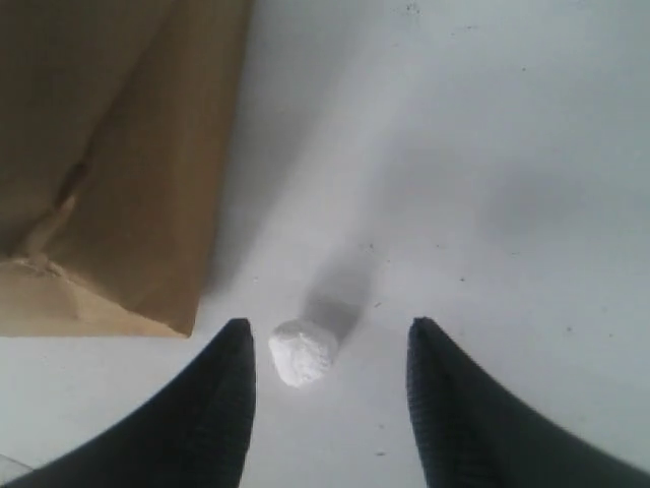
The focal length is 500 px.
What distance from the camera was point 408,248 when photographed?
169 millimetres

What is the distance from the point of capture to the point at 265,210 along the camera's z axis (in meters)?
0.183

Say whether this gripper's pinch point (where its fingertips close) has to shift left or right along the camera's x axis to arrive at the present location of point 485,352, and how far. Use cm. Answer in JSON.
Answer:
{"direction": "right", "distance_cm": 4.7}

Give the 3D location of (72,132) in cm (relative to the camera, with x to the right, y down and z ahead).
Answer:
(-4.7, -1.7, 9.5)

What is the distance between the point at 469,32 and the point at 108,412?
19.3 centimetres

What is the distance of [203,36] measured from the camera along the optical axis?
5.53 inches

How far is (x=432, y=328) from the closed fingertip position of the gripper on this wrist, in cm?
2.6

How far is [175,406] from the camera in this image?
0.260 feet

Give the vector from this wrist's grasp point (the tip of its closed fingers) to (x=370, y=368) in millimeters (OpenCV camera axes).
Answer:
(12, 13, 34)

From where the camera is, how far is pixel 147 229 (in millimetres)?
124

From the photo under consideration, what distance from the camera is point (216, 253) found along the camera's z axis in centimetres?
17.8

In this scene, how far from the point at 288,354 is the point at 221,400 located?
0.059 metres

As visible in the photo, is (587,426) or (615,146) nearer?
(587,426)

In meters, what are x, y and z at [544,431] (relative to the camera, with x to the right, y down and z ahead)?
(0.032, 0.030, 0.072)

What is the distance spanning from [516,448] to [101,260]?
9.1 cm

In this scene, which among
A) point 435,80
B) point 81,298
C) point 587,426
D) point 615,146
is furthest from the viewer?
point 435,80

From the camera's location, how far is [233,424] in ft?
0.311

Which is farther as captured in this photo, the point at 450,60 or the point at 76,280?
the point at 450,60

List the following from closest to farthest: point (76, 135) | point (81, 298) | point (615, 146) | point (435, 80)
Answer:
point (76, 135)
point (81, 298)
point (615, 146)
point (435, 80)

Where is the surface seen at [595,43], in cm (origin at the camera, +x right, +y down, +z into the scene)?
(10.5, -6.9, 19.5)

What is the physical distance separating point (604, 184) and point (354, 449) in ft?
0.386

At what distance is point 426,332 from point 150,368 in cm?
10.0

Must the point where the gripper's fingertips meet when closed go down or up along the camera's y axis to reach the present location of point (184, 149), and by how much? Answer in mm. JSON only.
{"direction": "up", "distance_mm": 51}

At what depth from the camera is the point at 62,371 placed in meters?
0.167

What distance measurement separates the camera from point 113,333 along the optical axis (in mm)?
159

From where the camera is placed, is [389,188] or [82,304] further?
[389,188]

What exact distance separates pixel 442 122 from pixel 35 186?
14.1cm
